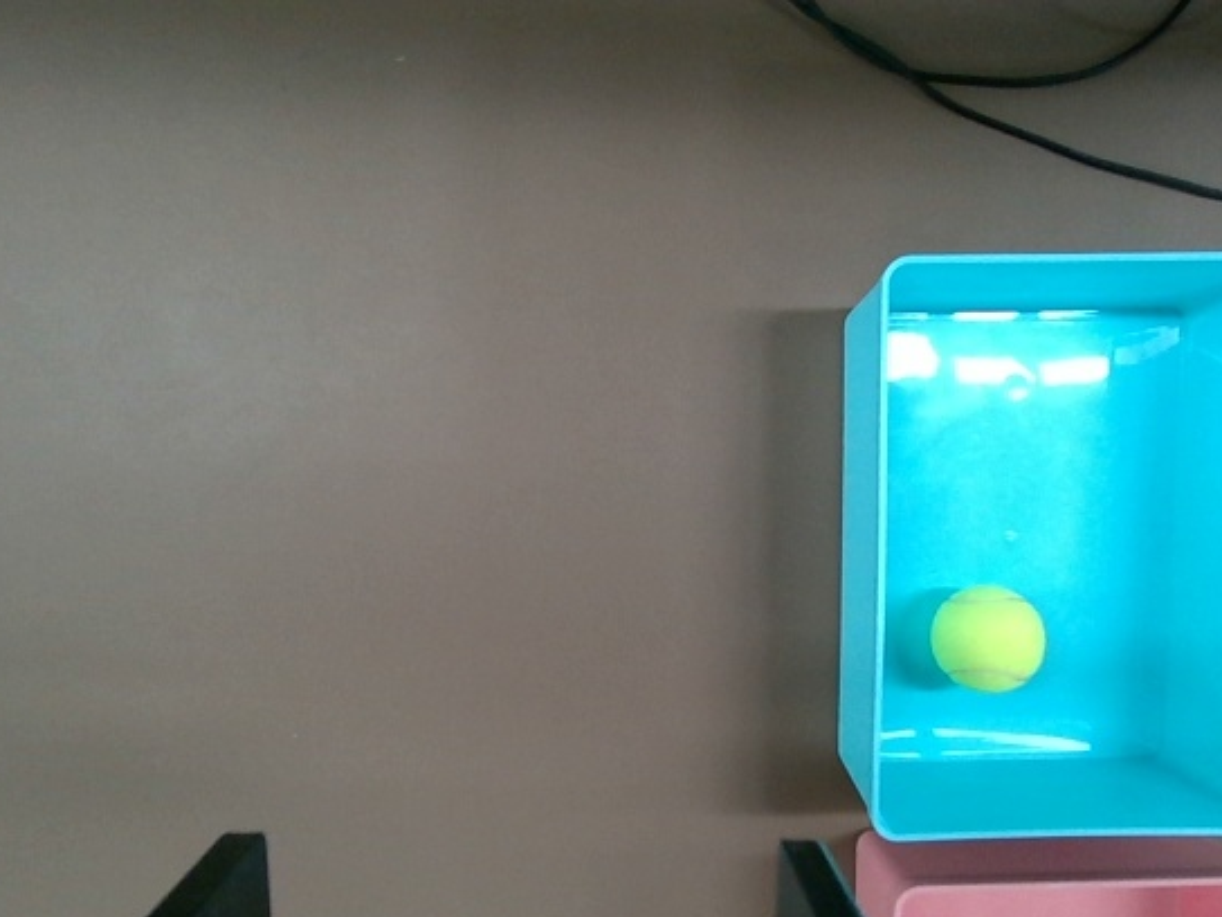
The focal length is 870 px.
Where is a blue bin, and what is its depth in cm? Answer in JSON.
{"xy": [1072, 425], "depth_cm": 55.8}
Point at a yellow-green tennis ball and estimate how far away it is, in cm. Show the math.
Position in the image: (989, 634)
Edge pixels: (988, 587), (988, 691)
Size in the image = 691 − 587 = 104 px
True size ≈ 6.2 cm
Distance from the camera = focal length × true size / size in the image = 870 × 6.2 / 104 = 51.9 cm
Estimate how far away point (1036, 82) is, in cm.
53.8
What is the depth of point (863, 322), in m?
0.501
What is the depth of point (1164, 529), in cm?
56.3
